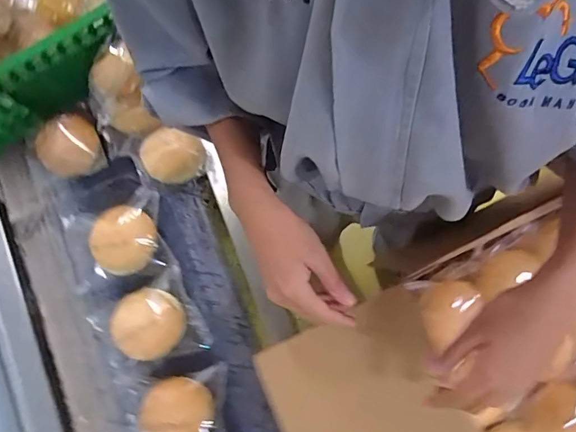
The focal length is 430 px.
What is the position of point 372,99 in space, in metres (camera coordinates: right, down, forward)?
(0.044, -0.059, 0.221)

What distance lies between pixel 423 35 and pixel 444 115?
0.177 ft

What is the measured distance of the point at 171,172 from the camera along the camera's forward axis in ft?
2.158

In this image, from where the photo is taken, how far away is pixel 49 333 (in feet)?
2.282

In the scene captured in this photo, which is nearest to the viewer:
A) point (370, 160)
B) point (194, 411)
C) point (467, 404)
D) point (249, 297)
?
point (370, 160)

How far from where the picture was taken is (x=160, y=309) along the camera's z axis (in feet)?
2.151

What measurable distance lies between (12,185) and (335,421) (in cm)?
62.2

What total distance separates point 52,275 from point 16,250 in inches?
3.13

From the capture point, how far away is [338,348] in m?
0.445

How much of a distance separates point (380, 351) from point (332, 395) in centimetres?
7.8

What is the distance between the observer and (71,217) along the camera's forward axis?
70.7cm

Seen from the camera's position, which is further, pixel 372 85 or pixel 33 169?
pixel 33 169

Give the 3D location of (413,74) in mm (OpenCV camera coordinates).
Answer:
(61, -67, 205)

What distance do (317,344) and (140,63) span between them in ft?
1.020

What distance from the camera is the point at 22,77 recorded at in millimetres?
666

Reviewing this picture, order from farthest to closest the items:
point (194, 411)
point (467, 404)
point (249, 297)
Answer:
point (249, 297) → point (194, 411) → point (467, 404)

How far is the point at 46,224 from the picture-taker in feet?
2.380

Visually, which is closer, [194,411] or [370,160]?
[370,160]

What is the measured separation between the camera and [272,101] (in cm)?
31.2

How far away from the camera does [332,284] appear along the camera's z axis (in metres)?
0.375

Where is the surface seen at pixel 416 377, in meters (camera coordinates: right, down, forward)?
(0.125, 0.157, 0.407)

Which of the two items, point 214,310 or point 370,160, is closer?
point 370,160

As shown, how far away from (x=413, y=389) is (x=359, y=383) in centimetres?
5.7
